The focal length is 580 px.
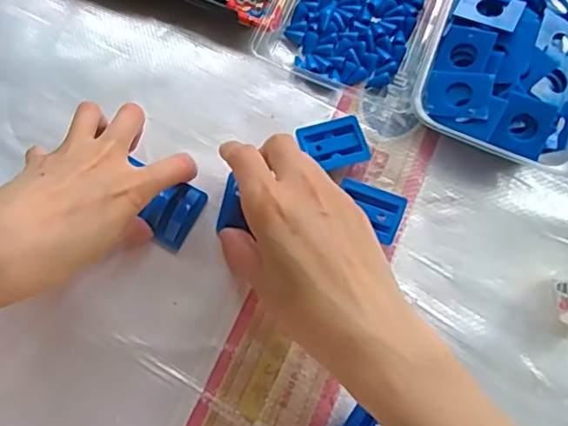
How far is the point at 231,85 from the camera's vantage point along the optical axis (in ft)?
1.391

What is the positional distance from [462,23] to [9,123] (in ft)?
1.111

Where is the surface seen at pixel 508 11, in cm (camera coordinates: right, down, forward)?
(15.6, -14.5, 42.4)

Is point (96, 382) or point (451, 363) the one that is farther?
point (96, 382)

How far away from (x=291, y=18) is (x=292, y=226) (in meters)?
0.205

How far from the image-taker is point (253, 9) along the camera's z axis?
1.453ft

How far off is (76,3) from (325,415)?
1.138ft

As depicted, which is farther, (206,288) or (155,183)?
(206,288)

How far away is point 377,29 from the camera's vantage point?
1.461 feet

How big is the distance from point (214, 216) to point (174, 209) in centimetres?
2.9

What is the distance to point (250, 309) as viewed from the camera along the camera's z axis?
390mm

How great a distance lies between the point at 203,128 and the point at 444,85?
0.172 metres

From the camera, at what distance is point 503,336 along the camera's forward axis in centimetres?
40.9

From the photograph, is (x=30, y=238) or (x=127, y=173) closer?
(x=30, y=238)

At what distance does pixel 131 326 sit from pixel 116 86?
17.1 cm

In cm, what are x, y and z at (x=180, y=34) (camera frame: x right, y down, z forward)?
(-8.2, -14.0, 43.2)

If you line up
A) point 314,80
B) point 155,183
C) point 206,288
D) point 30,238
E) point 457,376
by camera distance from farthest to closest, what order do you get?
point 314,80 → point 206,288 → point 155,183 → point 457,376 → point 30,238

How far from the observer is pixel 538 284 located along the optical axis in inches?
16.52

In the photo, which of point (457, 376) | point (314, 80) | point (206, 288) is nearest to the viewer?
point (457, 376)

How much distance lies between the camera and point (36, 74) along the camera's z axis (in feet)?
1.320

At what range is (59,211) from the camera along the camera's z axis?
28.1 cm

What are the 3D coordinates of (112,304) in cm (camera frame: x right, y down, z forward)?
(-11.2, 5.8, 37.1)

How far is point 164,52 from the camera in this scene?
42.2 cm
